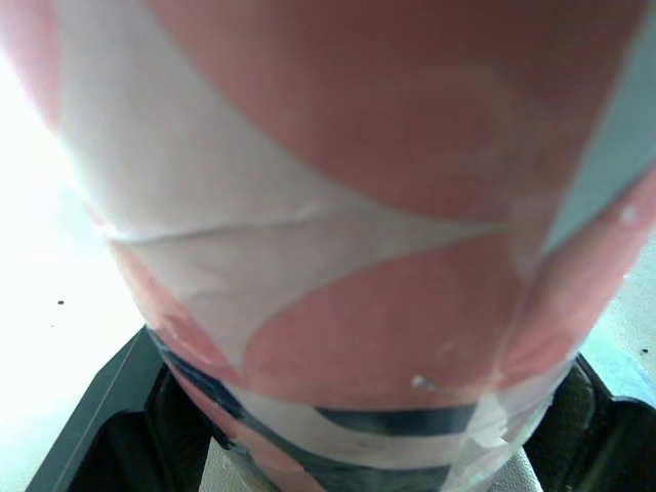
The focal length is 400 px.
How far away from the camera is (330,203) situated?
0.141 ft

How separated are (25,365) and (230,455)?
0.246ft

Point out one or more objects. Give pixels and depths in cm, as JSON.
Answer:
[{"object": "tube", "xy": [337, 206], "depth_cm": 4.3}]

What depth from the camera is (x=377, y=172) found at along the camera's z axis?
1.63 inches

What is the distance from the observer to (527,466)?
9.0cm

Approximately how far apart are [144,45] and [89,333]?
0.10 meters

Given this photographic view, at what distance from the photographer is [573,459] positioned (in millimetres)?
65

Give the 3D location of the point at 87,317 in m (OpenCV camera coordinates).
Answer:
(-0.071, 0.021, 0.118)

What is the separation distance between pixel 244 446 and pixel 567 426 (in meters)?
0.05

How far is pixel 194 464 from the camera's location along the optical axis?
0.07m

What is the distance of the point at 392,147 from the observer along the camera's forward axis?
40 mm

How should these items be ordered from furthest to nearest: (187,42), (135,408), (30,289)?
(30,289)
(135,408)
(187,42)

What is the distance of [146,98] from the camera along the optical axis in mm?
43

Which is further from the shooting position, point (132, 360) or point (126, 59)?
point (132, 360)

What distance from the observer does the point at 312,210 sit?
4.4 cm

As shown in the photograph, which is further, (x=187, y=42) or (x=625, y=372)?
(x=625, y=372)

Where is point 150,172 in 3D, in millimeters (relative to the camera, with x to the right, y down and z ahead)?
(-21, -8, 46)

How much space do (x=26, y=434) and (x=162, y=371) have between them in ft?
0.19
